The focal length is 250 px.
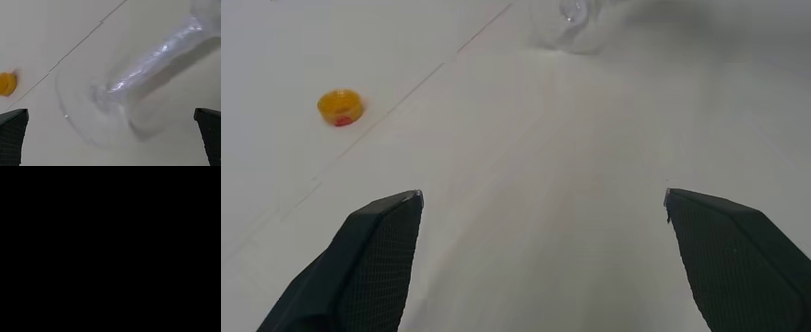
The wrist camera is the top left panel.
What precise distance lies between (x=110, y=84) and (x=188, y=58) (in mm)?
68

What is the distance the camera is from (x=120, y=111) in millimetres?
195

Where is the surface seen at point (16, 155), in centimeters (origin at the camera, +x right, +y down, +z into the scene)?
(-3.3, 2.6, 8.4)

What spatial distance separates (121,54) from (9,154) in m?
0.148

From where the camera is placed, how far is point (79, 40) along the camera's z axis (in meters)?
0.254

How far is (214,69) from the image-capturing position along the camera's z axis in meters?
0.155

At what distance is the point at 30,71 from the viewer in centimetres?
29.7

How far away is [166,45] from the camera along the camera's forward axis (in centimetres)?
17.6

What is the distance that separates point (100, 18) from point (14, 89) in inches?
5.83

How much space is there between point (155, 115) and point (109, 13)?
11.2 centimetres

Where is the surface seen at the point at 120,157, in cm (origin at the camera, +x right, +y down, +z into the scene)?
(0.7, 5.6, 18.5)

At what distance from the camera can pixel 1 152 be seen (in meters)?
0.070

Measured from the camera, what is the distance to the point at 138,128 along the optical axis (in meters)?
0.181

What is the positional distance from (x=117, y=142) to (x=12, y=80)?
7.11 inches

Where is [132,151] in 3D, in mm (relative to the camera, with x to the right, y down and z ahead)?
(16, 50, 179)

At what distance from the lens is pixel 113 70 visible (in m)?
0.211

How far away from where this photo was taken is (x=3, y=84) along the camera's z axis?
12.18 inches

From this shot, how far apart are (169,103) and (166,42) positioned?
42 millimetres
